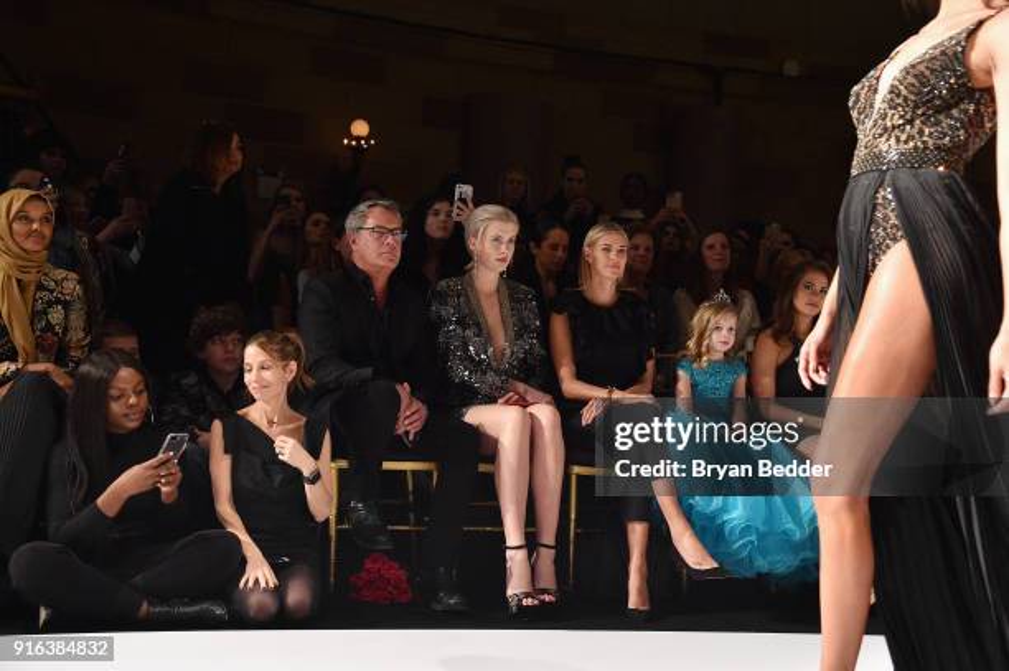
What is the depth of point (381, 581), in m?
8.03
